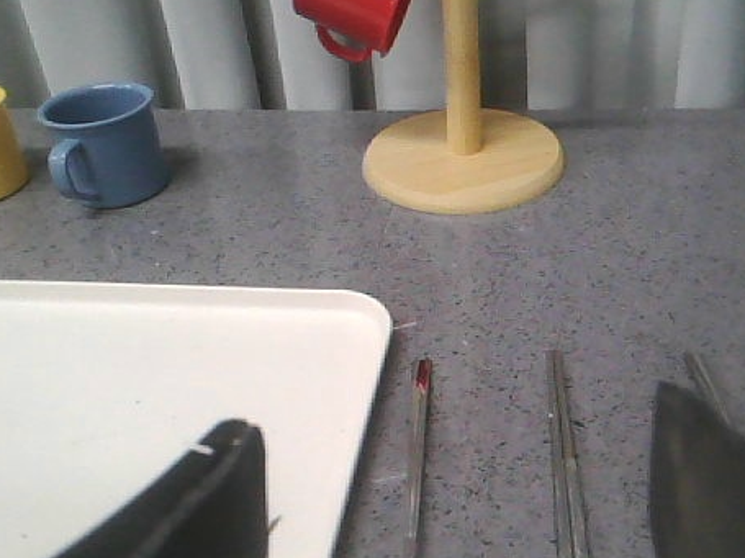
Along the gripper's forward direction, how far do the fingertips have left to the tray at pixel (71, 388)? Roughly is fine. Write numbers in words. Ten inches.
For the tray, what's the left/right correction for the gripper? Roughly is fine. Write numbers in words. Eight inches left.
